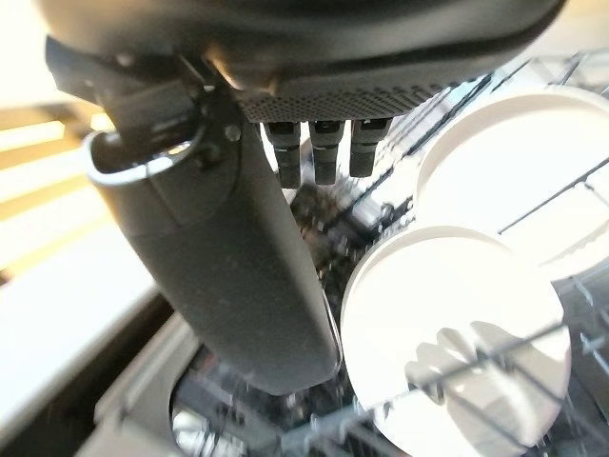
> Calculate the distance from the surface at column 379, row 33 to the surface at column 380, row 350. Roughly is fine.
11 inches.
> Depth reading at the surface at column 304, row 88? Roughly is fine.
2 inches.
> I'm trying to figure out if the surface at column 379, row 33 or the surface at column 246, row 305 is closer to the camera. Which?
The surface at column 379, row 33.
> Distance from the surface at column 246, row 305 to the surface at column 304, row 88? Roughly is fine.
2 inches.
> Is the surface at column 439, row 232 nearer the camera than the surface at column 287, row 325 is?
No.
